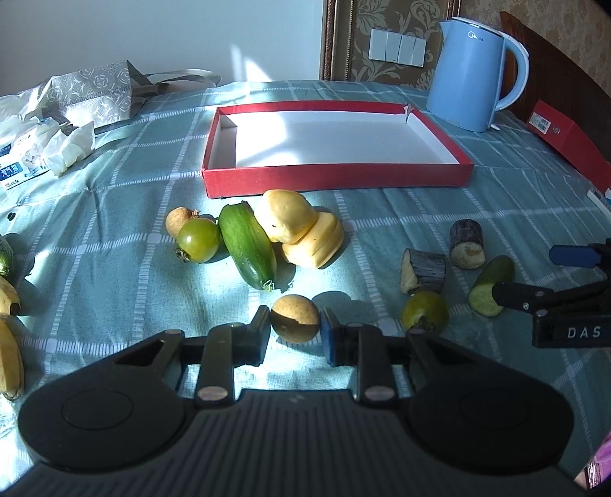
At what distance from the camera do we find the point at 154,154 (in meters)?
0.342

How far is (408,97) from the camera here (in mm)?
548

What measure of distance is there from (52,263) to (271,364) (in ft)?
0.785

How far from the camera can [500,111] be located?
620mm

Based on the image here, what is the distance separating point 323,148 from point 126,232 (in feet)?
0.822

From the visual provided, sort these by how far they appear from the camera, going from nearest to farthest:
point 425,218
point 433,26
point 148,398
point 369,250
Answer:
1. point 148,398
2. point 369,250
3. point 425,218
4. point 433,26

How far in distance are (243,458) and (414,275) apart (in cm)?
17.5

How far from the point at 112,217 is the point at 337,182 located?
0.782 feet

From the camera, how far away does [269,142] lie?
1.162 ft

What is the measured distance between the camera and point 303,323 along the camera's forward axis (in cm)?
13.9

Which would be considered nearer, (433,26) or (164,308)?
(164,308)

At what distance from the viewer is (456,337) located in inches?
7.07

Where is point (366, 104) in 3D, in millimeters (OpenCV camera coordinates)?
(111, -217, 404)

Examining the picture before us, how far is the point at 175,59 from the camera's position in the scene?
606mm

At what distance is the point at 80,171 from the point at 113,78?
19.5cm

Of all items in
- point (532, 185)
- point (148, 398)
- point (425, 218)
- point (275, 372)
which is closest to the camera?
point (148, 398)

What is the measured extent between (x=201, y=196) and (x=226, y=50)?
58.9cm

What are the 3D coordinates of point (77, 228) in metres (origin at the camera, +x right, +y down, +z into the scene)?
(-0.237, -0.015, 0.243)

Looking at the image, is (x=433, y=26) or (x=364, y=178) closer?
(x=364, y=178)

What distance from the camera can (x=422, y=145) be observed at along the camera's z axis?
1.242ft

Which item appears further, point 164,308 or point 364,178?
point 364,178

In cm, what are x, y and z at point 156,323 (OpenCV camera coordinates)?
(-10.0, 5.8, 18.1)

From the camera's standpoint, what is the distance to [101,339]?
16.6 cm
